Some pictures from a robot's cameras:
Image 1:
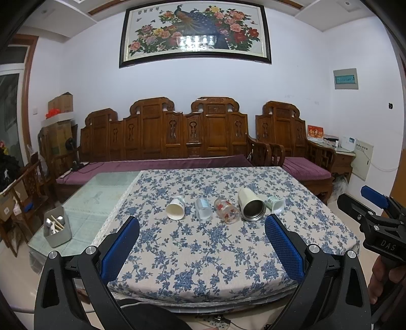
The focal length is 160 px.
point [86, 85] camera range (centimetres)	140.7
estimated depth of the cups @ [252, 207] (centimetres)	56.2
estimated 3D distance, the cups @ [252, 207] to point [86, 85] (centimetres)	232.4
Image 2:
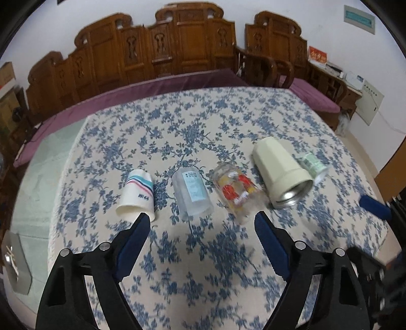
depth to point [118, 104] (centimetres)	79.1
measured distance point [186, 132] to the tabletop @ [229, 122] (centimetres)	13.5
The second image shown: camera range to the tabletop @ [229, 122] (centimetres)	45.1
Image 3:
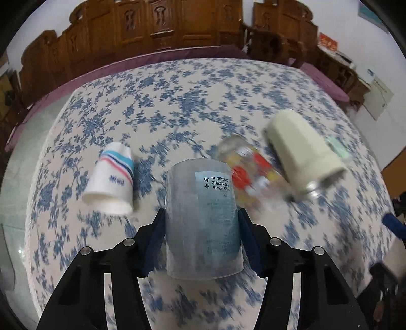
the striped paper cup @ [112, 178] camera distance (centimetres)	16.1
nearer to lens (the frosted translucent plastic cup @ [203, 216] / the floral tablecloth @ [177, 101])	frosted translucent plastic cup
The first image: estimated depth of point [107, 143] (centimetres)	161.4
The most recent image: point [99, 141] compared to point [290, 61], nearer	point [99, 141]
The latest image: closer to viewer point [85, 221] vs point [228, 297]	point [228, 297]
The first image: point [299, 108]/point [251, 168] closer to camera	point [251, 168]
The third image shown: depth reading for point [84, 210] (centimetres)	19.2
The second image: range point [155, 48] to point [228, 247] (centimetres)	129.6
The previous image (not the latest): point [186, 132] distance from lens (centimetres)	42.3
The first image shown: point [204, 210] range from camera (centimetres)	55.1
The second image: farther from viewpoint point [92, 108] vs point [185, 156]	point [92, 108]
